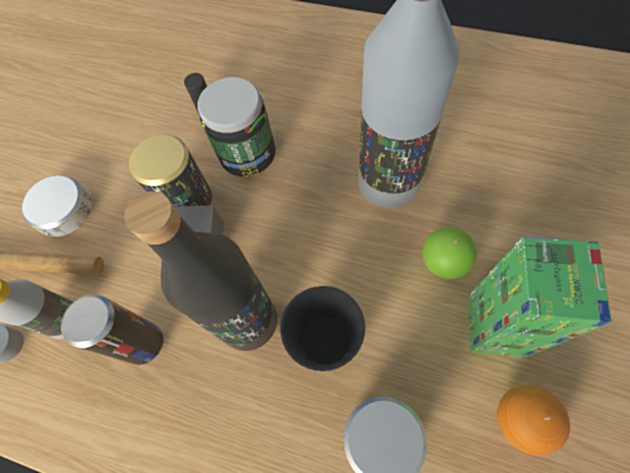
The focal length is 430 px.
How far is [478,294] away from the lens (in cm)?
49.4

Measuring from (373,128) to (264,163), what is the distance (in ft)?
0.67

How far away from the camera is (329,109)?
2.212 feet

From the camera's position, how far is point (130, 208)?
276 millimetres

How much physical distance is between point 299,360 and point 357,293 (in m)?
0.14

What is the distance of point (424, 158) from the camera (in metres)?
0.51

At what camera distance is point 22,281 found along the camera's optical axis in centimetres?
48.1

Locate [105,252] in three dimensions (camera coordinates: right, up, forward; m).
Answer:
(-0.290, -0.023, 0.601)

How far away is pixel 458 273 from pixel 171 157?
37.1cm

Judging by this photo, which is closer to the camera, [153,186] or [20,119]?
[153,186]

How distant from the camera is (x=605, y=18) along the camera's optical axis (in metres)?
1.64

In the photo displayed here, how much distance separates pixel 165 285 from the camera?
13.92 inches

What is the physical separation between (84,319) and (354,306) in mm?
272

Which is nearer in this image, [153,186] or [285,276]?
[153,186]

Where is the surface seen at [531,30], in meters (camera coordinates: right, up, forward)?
(0.819, 0.782, 1.642)

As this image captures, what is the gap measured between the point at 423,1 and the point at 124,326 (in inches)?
16.11

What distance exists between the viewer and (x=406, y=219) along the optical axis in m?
0.59

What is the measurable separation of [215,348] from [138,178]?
0.23 meters

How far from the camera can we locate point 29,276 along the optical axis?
594 mm

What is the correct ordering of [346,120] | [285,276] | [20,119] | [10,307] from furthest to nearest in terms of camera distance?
1. [20,119]
2. [346,120]
3. [285,276]
4. [10,307]

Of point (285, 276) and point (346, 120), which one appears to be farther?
point (346, 120)

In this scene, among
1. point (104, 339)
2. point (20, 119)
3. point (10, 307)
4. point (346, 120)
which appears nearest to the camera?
point (104, 339)

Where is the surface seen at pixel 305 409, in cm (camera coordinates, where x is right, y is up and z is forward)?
(-1.1, -20.0, 50.1)
